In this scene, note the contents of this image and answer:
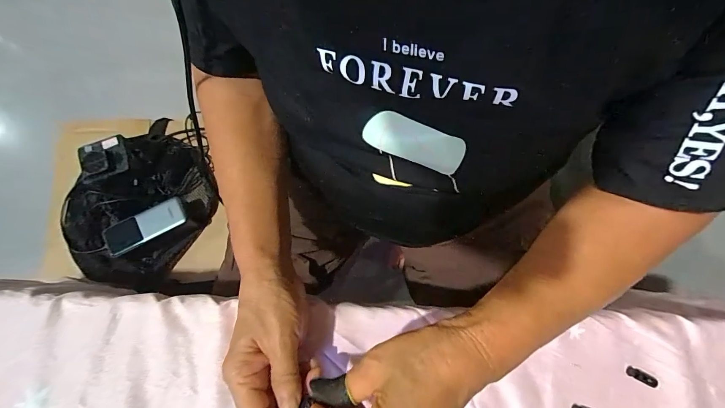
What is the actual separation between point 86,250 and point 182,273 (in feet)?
0.505

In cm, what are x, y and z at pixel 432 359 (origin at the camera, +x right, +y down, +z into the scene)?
(4.6, 10.2, 21.2)

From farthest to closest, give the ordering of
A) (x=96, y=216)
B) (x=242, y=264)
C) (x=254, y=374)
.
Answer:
(x=96, y=216), (x=242, y=264), (x=254, y=374)

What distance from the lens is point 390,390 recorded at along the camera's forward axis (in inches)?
8.07

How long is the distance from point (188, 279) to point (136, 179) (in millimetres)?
195

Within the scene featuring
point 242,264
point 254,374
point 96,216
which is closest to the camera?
point 254,374

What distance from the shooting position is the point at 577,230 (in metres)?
0.253

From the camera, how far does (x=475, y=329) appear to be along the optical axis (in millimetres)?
223

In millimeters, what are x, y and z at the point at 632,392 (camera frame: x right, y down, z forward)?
(257, 179, 308)

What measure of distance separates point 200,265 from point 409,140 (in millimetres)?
499

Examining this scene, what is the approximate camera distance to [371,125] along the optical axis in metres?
0.247

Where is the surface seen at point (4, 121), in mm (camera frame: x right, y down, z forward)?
(-1166, -270, 1053)

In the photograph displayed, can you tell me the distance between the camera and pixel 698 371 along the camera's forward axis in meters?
0.312

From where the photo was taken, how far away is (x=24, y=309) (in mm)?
310

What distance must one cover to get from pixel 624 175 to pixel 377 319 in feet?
0.787

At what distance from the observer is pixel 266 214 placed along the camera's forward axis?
1.007ft

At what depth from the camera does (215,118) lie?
1.063 feet

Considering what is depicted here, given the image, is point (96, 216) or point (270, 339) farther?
point (96, 216)

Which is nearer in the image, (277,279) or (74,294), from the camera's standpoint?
(277,279)

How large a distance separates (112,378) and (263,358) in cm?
16.4

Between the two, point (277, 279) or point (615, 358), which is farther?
point (615, 358)

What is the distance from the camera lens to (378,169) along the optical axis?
0.290 meters

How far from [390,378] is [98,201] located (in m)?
0.567
